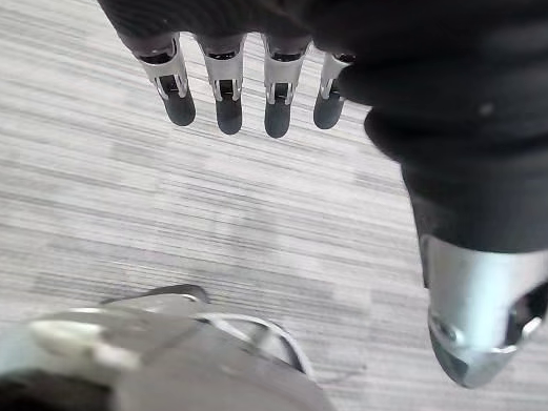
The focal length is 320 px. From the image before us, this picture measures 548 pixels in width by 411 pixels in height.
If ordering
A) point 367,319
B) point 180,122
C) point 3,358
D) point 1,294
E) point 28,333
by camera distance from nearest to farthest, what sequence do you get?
point 180,122 → point 28,333 → point 3,358 → point 1,294 → point 367,319

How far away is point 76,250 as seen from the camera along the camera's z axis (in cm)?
48.5

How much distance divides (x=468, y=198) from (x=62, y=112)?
595 millimetres

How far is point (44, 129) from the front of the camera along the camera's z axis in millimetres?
494

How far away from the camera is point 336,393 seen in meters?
0.574

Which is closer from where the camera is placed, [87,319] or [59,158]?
[87,319]

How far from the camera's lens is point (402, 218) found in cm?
63.7

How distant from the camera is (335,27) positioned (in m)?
0.061

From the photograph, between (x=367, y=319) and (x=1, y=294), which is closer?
(x=1, y=294)

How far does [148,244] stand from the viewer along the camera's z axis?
0.512 meters

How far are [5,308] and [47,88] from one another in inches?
13.49

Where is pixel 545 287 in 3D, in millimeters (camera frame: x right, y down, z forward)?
(66, 20, 79)

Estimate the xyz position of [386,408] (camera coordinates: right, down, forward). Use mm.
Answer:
(208, 376, 597)

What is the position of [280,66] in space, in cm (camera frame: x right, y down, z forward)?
(0.3, -6.1, 13.9)

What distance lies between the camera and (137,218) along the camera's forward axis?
0.511m

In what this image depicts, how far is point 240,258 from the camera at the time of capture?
548mm

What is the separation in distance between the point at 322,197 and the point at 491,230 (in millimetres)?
532

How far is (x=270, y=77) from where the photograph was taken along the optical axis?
15.2 cm

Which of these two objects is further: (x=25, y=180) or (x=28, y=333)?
(x=25, y=180)

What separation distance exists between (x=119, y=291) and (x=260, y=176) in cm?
29.9

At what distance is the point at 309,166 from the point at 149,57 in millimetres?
495

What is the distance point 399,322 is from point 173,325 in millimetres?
495

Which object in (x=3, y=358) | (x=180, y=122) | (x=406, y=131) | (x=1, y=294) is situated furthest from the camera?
(x=1, y=294)
